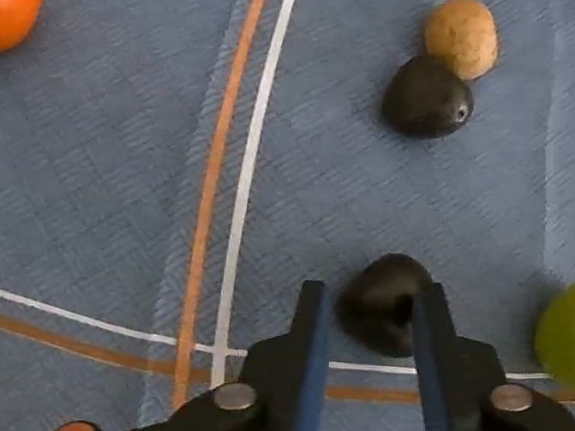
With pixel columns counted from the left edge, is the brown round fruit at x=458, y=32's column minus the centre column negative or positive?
positive
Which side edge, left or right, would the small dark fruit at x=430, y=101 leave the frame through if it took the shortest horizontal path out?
right
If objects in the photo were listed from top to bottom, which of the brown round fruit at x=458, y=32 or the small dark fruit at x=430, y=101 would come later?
the small dark fruit
